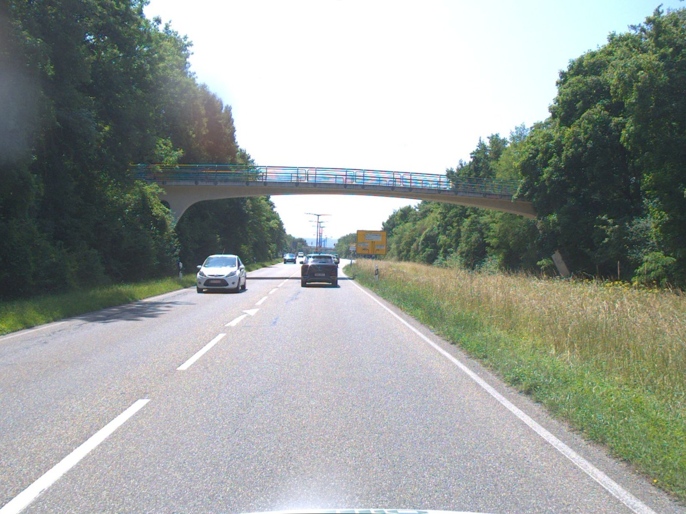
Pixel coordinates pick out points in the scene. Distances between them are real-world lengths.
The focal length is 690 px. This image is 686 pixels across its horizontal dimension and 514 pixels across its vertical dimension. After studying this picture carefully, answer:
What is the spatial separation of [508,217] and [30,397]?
176ft

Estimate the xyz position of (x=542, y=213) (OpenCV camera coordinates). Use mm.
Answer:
(12979, -2689, 45263)

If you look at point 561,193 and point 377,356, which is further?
point 561,193

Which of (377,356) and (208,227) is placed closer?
(377,356)

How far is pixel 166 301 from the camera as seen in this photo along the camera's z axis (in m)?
22.7

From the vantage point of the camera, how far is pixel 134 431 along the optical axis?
6009 millimetres

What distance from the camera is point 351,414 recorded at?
22.2 feet

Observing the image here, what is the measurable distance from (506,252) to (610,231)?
82.3ft

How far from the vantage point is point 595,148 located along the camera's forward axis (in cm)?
3904

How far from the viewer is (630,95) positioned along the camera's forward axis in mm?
32844

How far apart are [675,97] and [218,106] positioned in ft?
116

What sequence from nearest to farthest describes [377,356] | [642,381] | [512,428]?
[512,428] < [642,381] < [377,356]

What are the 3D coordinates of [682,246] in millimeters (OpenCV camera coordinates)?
(16105, -502, 33005)

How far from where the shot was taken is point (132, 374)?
352 inches

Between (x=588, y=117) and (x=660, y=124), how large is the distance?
464 centimetres

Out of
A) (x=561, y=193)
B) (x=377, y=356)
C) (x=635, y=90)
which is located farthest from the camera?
(x=561, y=193)

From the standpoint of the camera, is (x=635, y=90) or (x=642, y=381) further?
(x=635, y=90)

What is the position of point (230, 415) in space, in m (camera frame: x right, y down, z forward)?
(-1.08, 1.45, 6.64)

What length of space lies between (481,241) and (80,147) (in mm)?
52643

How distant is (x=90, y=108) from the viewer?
30342 mm

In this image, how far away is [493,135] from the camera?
74163mm

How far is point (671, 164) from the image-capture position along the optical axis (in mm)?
33642

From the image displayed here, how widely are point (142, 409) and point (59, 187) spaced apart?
86.7 feet
